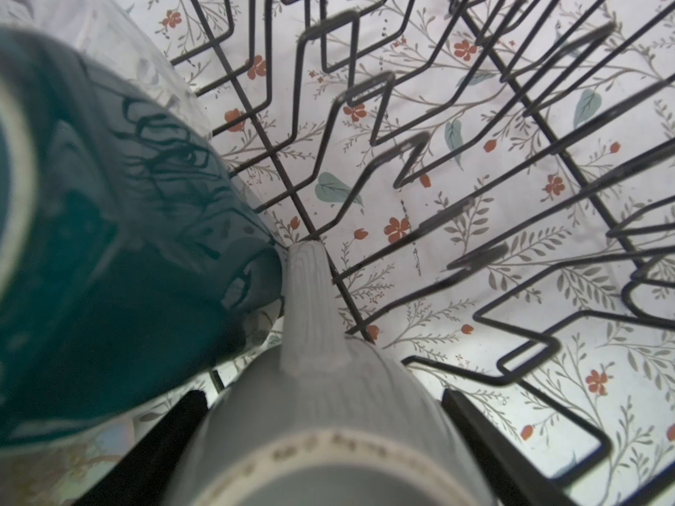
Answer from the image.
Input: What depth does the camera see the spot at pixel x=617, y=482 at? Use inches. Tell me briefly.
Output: Looks like 6.6 in.
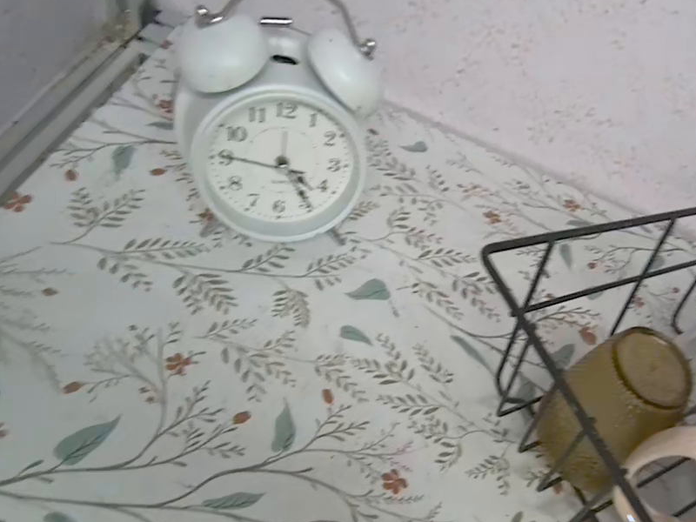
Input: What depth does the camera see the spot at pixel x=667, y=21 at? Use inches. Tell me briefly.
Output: Looks like 17.7 in.
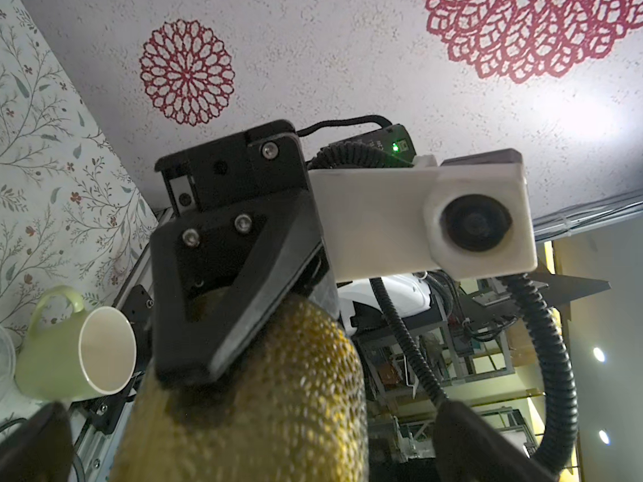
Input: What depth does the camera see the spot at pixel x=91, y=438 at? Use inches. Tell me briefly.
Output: Looks like 17.1 in.
